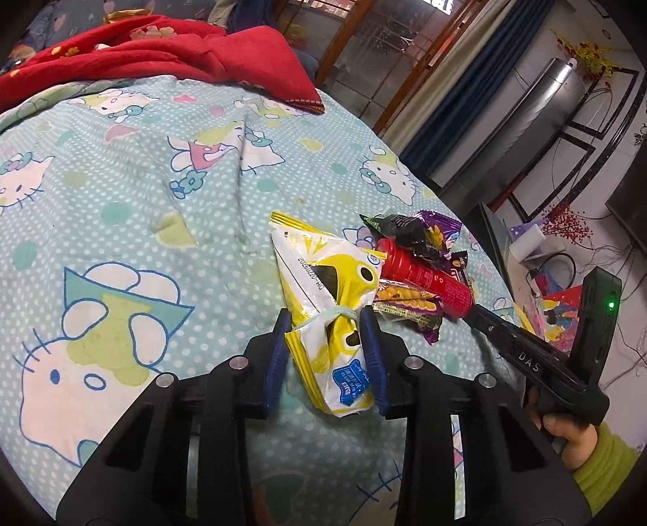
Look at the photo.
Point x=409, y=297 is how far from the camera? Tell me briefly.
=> Point x=409, y=297 has a depth from the camera of 6.1 inches.
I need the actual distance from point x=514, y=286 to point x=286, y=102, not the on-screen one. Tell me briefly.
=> The straight-line distance between point x=514, y=286 and point x=286, y=102 is 36.6 inches.
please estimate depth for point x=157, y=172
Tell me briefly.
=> The distance between the lens and point x=157, y=172 is 5.0 inches.
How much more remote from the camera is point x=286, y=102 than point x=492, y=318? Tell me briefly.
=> Compared with point x=492, y=318, point x=286, y=102 is farther from the lens by 5.8 inches.
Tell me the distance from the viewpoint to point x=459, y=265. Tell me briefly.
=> The range from the camera to point x=459, y=265 is 8.2 inches.
